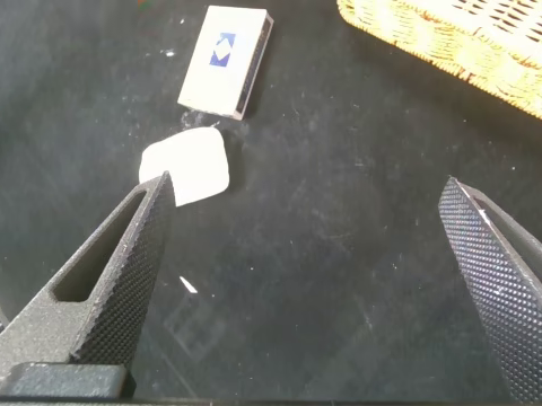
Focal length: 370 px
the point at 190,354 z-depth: 32 cm
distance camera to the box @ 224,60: 33 cm
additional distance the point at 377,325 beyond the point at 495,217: 17 cm
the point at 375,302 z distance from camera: 27 cm
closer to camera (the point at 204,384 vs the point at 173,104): The point at 204,384
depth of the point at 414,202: 27 cm
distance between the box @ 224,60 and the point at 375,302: 24 cm
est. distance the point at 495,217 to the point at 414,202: 18 cm
